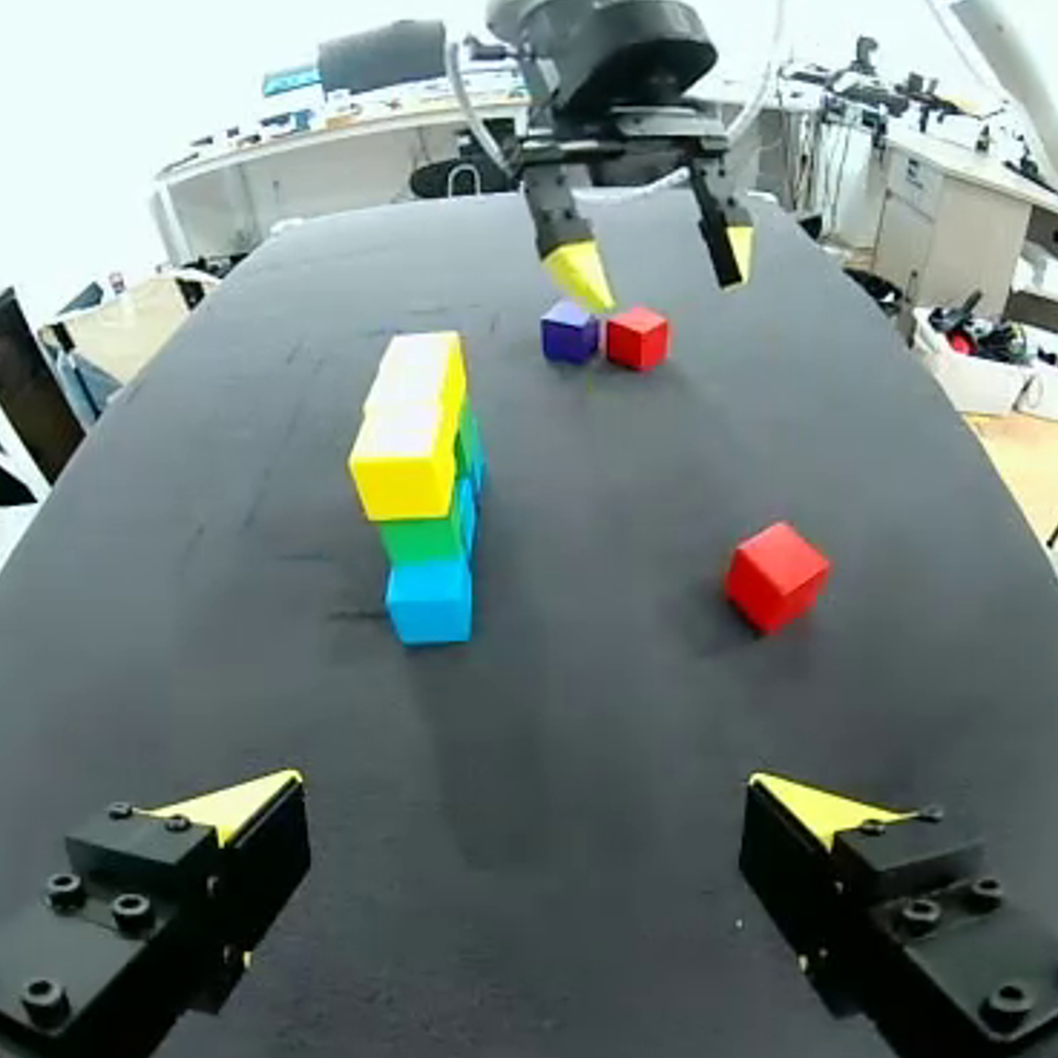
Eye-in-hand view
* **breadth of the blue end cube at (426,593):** 0.033 m
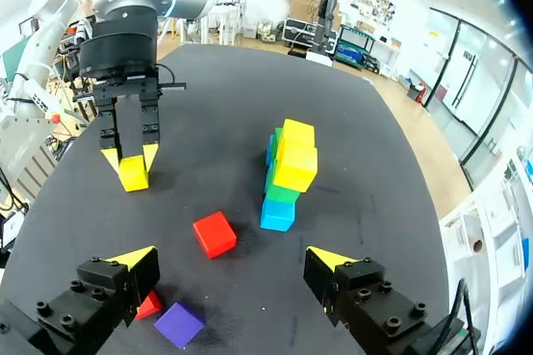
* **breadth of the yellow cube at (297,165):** 0.032 m
